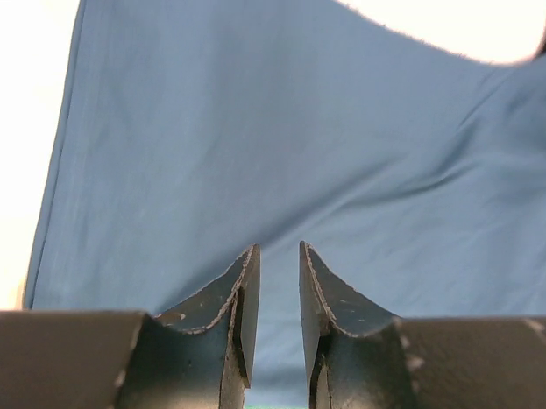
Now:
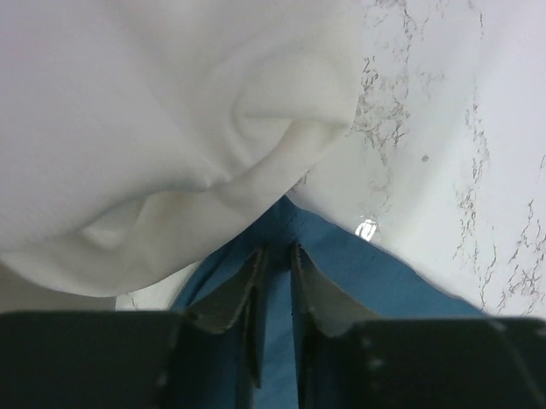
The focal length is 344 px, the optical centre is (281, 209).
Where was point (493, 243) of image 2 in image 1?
out of view
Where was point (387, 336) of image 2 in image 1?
on the gripper
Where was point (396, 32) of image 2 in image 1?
out of view
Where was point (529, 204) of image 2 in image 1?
out of view
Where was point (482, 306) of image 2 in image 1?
out of view
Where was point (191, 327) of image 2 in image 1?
on the gripper
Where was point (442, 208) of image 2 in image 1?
out of view
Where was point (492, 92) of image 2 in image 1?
out of view
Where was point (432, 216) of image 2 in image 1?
out of view
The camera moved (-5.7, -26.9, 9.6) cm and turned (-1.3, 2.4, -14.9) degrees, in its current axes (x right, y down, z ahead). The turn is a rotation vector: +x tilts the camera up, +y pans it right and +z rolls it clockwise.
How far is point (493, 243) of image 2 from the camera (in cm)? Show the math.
Same point in image 1: out of view, so can't triangulate
Depth by eye ≈ 19.8 cm
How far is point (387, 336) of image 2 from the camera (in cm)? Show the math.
Same point in image 1: it moves with the camera, so can't triangulate
Depth by eye ≈ 3.2 cm
